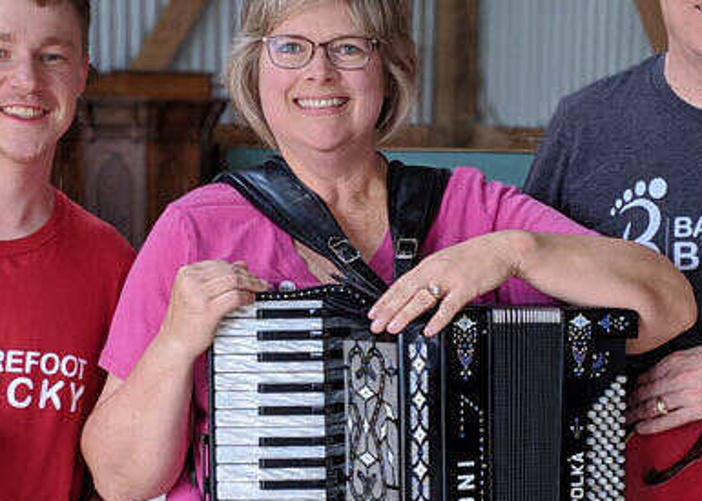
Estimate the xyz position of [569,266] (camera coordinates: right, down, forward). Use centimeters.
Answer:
(31, 2, 208)

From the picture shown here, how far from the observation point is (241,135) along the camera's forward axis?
11.1 m

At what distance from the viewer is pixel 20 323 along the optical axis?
224 cm

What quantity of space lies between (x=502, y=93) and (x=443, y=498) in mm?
9950

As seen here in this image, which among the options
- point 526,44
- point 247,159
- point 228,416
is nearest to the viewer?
point 228,416

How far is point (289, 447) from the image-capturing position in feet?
6.50

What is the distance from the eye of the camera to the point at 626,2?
35.5 ft

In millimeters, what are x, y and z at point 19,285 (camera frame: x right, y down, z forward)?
(-505, 53, 2254)

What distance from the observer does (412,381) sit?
1962mm

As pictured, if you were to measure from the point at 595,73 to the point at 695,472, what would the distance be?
895 centimetres

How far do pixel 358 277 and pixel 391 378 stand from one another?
0.54 ft

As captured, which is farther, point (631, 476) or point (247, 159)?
point (247, 159)

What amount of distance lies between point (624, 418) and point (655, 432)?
0.82ft

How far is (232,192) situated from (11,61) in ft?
1.30

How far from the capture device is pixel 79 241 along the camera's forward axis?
92.7 inches

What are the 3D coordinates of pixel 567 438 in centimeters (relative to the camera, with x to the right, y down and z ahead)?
(30, 26, 203)

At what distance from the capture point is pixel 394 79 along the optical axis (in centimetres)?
221

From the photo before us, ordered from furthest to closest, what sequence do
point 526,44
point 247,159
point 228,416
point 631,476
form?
point 526,44, point 247,159, point 631,476, point 228,416

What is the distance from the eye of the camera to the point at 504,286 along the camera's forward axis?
2.23 metres

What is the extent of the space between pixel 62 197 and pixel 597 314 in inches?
36.1

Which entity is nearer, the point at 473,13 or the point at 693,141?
the point at 693,141

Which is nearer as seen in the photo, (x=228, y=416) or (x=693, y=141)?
(x=228, y=416)

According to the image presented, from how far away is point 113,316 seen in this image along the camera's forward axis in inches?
89.9
